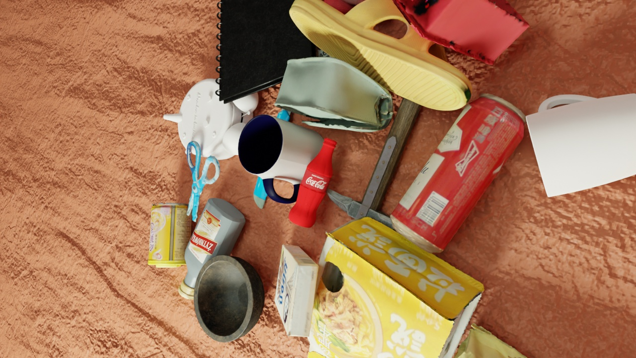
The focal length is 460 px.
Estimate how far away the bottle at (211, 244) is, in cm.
72.4
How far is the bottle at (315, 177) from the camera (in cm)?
60.1
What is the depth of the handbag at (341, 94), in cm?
56.0
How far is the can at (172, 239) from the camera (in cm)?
76.6
